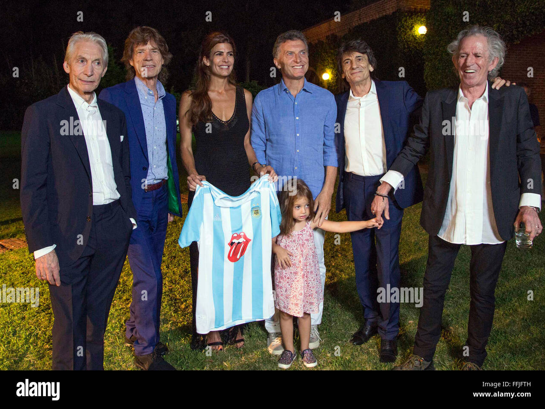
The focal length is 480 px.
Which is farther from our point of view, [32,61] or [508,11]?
[32,61]

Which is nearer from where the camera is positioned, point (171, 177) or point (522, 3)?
point (171, 177)

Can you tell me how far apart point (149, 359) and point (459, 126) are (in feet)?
9.52

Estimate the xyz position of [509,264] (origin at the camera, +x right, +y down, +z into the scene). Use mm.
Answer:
(3058, 769, 6169)

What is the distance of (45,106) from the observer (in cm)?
271

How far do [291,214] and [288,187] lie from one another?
0.23m

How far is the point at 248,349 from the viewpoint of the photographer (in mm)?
4215

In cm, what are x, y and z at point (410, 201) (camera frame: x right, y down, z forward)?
(115, -2, 399)

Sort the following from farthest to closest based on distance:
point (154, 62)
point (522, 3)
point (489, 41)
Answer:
1. point (522, 3)
2. point (154, 62)
3. point (489, 41)

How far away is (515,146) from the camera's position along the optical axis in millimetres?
3139

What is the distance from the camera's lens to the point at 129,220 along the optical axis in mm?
3178

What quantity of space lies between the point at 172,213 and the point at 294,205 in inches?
42.3

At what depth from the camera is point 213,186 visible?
11.9ft

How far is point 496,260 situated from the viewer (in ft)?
11.0

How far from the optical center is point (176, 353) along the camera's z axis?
414 centimetres

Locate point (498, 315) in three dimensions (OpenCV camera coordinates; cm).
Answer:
(225, 111, 477)

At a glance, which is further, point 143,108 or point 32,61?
point 32,61

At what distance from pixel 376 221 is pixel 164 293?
3.08m

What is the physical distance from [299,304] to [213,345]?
36.5 inches

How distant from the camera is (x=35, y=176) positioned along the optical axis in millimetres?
2667

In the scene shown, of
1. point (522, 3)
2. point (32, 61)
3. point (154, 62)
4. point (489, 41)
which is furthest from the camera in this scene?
point (32, 61)

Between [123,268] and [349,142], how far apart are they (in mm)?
4161

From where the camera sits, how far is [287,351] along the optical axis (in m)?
3.89
